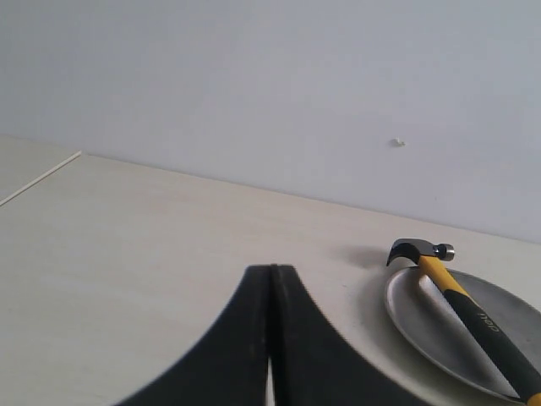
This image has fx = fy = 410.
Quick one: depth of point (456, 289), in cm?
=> 47 cm
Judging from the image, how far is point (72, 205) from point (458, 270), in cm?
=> 54 cm
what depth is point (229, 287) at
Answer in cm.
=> 46 cm
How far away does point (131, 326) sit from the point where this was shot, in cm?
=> 39 cm
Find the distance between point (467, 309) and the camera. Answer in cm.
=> 43 cm
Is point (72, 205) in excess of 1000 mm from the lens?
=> no
